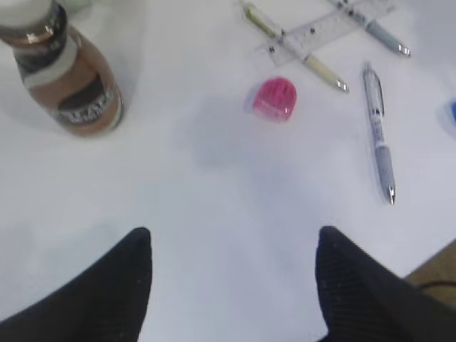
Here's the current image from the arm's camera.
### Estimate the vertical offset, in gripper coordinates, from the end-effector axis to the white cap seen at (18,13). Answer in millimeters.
Go 77 millimeters up.

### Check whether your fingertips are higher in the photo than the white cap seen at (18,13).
No.

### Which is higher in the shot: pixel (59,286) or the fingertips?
The fingertips are higher in the shot.

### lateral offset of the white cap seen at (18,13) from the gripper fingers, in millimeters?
106 millimeters to the left.

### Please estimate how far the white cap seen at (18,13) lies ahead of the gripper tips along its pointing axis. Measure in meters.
Still 0.085 meters.

